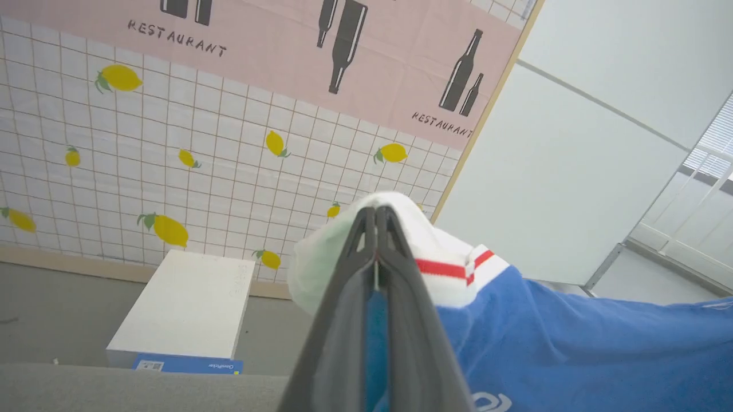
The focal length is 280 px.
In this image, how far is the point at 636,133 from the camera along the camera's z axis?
3.520ft

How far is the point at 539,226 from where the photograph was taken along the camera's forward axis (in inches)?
47.70

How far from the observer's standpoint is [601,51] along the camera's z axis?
0.89m

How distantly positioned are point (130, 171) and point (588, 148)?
1.48 m

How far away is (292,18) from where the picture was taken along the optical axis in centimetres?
53.9

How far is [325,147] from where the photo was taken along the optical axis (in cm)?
67.6

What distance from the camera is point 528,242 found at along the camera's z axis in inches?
48.99

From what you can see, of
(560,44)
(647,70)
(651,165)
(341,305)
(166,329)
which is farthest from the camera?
(651,165)

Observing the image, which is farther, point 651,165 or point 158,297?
point 651,165

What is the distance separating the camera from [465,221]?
3.660ft

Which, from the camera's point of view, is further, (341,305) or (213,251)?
(213,251)

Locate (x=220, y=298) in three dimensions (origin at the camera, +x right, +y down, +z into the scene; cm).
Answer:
(-34.6, 24.8, 66.2)

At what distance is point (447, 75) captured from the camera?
65.0 cm

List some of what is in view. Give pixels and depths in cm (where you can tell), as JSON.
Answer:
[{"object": "garment", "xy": [572, 344]}, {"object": "lemon-patterned tiled partition", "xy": [171, 143], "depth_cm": 60.9}, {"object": "white box", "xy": [182, 303], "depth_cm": 62.1}]

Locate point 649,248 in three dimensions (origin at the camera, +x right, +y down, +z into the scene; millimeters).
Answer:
(2738, 519, 2559)

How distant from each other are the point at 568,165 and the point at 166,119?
132.2 centimetres

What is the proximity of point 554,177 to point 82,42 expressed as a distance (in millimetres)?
1434

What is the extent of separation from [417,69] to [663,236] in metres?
3.32
